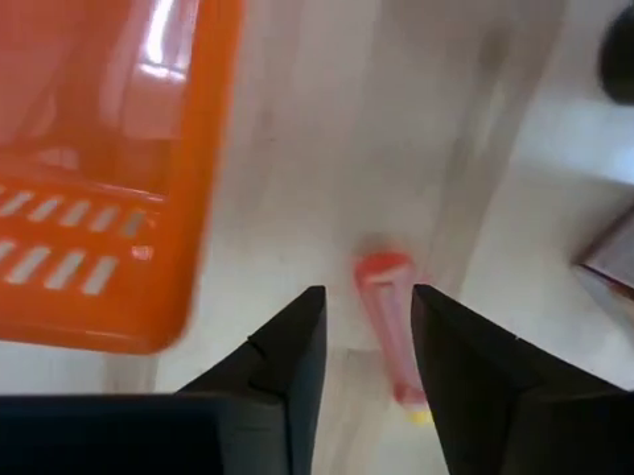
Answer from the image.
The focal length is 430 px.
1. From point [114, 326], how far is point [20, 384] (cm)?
Close to 9.1 cm.
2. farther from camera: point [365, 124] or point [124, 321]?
Looks like point [365, 124].
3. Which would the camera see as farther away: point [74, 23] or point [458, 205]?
It's point [458, 205].
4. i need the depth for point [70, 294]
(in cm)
Roughly 8.7 cm from the viewpoint.
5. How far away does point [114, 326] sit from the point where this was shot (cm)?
Somewhere near 8.2 cm.
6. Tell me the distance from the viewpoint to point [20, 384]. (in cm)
That's 14.4 cm.
